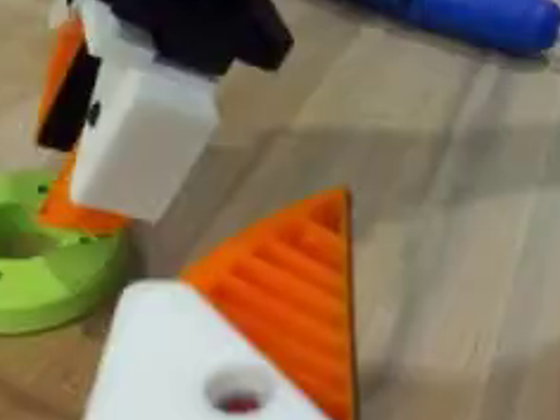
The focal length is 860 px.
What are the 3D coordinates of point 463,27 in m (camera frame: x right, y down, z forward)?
(0.125, -0.124, 0.575)

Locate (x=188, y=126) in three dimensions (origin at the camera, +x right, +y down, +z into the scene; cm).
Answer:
(-3.1, -2.9, 30.2)

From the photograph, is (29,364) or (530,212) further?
(530,212)

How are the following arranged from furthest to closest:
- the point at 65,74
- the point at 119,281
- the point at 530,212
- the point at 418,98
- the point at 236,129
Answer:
the point at 418,98 > the point at 236,129 > the point at 530,212 > the point at 119,281 > the point at 65,74

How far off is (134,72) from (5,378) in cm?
13.5

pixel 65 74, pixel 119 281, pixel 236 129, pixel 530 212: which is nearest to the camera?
pixel 65 74

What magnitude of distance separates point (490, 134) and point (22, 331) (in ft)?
0.944

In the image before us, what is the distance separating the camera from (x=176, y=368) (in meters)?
0.132

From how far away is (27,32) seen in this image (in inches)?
21.56

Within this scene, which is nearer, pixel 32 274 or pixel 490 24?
pixel 32 274

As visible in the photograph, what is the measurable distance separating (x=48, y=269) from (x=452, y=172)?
22.4 centimetres

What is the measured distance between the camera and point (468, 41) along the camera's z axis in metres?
0.588

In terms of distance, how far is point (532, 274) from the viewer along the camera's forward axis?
0.417m

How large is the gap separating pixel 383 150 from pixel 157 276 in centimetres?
15.8

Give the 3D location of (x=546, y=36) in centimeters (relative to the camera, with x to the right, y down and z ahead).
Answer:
(17.9, -11.6, 56.2)

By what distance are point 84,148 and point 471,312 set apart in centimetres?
18.9

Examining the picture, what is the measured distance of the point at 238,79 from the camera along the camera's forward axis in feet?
1.734

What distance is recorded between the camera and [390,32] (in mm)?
594

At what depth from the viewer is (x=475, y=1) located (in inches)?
22.22

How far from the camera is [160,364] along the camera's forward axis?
133mm

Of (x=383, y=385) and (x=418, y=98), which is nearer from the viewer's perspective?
(x=383, y=385)

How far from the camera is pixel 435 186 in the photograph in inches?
18.27

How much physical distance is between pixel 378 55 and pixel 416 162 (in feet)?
0.385
